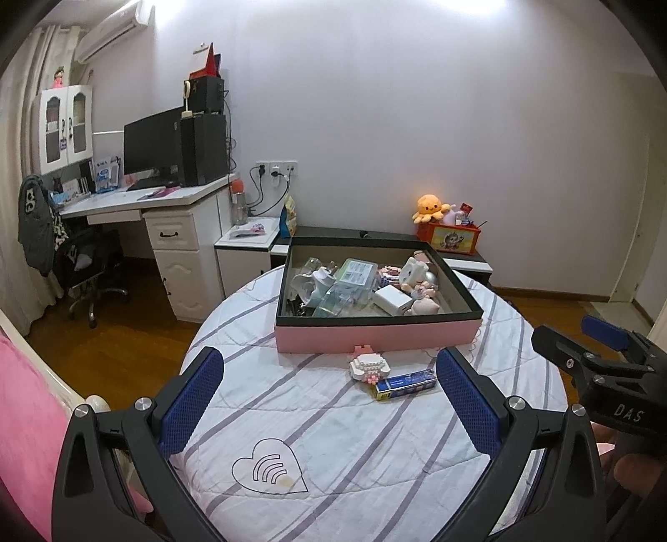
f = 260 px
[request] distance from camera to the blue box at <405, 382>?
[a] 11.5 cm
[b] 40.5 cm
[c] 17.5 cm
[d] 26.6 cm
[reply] d
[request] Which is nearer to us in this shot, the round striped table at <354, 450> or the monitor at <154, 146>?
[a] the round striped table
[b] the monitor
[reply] a
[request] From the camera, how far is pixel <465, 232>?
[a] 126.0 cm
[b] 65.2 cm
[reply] a
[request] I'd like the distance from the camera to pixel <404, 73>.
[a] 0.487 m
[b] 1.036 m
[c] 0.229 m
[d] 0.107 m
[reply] b
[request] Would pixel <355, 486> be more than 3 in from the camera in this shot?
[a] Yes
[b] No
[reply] a
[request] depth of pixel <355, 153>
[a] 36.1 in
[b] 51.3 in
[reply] b
